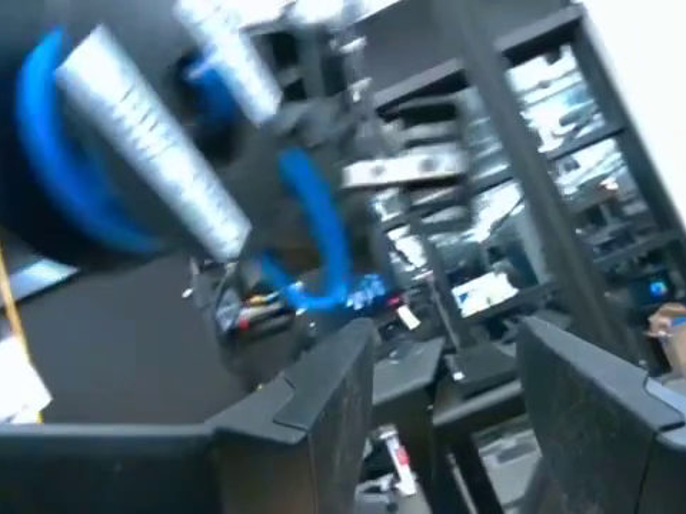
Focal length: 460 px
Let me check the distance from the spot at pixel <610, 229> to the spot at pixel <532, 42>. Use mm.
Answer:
The distance is about 1419 mm.
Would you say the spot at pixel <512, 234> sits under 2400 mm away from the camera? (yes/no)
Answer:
No.
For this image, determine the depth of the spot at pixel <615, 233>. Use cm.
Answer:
It's 311.7 cm away.
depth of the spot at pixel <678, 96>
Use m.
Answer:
2.468 m.
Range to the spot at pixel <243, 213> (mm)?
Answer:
Depth: 169 mm.
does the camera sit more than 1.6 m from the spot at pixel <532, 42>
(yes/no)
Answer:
Yes.
